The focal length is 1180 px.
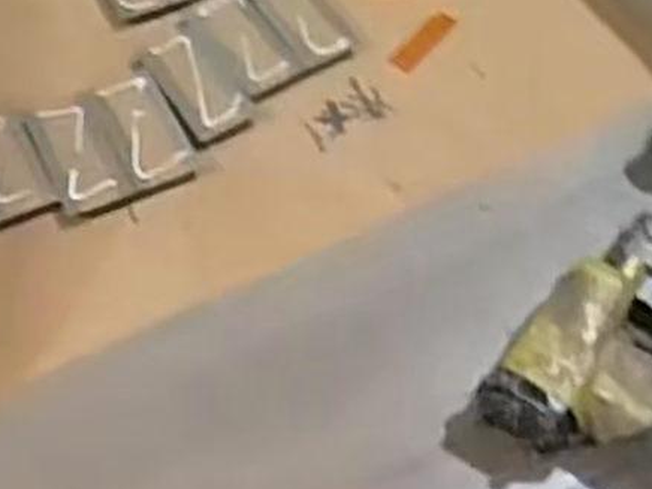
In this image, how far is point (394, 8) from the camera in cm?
75.8

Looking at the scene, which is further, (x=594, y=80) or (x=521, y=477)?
(x=594, y=80)

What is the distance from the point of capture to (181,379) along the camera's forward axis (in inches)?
23.06

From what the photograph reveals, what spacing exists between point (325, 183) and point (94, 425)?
0.201 meters

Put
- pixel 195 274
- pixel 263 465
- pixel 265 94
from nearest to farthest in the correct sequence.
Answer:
pixel 263 465
pixel 195 274
pixel 265 94

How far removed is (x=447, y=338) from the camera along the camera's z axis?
0.622 meters

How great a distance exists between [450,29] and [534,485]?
30.3 centimetres

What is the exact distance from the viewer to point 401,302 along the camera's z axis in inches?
24.67

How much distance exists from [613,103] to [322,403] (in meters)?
0.284

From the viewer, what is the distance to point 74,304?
0.622 metres

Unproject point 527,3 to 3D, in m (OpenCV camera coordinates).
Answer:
(0.128, -0.154, 0.770)

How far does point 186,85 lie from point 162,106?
21mm

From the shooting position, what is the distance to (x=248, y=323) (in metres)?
0.607

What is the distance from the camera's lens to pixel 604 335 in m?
0.601

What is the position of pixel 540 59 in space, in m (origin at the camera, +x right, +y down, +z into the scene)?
(0.133, -0.115, 0.748)

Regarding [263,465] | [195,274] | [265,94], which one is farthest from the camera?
[265,94]

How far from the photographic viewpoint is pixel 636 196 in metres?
0.689

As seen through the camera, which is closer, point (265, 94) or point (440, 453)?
point (440, 453)

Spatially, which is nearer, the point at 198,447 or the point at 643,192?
the point at 198,447

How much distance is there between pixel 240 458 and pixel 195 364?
5.6 cm

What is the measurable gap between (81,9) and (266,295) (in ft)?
0.892

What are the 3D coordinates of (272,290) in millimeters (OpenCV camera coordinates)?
(-28, 25, 625)

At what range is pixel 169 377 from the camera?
23.08 inches
